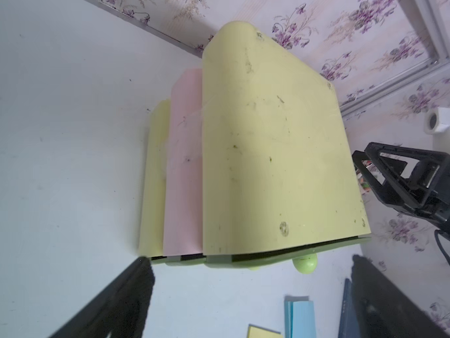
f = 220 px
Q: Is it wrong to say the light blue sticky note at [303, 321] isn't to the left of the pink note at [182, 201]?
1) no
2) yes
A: 1
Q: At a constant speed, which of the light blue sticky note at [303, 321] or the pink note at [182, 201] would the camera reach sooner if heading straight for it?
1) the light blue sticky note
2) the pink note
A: 2
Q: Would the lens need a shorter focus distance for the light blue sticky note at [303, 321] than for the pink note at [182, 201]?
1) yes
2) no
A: 2
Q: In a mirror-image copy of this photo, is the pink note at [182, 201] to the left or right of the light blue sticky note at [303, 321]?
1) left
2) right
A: 2
